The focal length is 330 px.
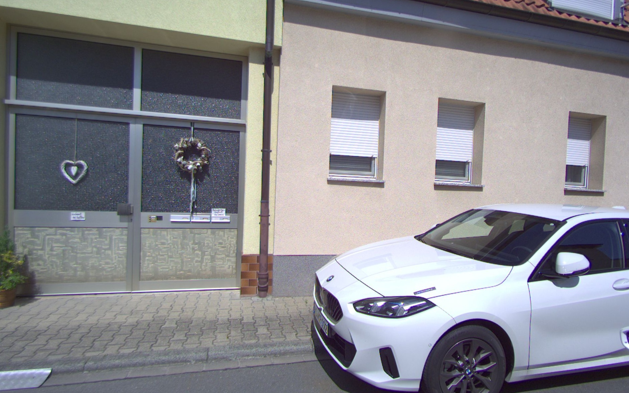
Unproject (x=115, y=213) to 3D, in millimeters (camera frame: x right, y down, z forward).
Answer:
(-2599, 216, 4319)

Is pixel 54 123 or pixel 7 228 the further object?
pixel 54 123

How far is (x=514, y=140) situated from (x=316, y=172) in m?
3.41

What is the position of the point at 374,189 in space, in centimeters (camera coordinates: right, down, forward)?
(89, -9, 488)

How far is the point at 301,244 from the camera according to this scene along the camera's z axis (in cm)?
461

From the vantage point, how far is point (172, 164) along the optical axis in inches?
178

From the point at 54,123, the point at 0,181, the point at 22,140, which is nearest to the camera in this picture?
the point at 0,181

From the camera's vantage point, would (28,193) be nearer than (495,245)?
No

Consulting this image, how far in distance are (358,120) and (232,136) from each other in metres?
1.92

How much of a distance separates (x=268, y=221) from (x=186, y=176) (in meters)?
1.28

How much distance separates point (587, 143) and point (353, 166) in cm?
455

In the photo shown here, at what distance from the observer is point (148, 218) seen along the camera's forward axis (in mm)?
4530

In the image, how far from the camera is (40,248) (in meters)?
4.30

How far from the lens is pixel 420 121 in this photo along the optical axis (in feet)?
16.4

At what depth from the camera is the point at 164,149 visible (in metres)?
4.50

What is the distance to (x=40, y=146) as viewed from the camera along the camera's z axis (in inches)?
187

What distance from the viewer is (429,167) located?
16.6 feet

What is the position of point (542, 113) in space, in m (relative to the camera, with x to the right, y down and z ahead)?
(3.86, -1.35, 5.54)

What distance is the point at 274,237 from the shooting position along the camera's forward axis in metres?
4.55

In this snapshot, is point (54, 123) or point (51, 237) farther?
point (54, 123)

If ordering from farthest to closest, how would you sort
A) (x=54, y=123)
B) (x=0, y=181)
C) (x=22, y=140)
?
(x=54, y=123) > (x=22, y=140) > (x=0, y=181)

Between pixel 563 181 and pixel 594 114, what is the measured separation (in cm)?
128

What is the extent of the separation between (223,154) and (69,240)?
2.21 metres
